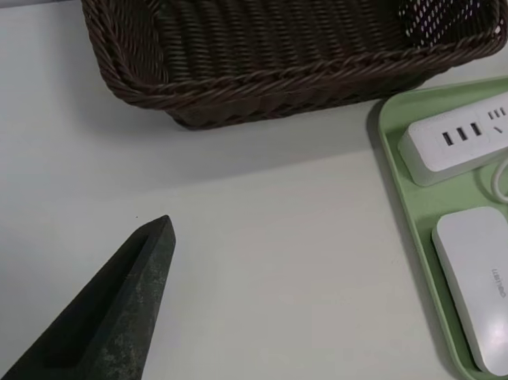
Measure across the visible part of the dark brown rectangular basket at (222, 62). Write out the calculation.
Actual span ≈ 24.7 cm
Edge pixels: (99, 63), (461, 63)
Span in the image = 461 - 99 = 362 px
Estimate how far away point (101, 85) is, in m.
0.390
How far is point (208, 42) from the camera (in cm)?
39.6
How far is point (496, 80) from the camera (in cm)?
41.3
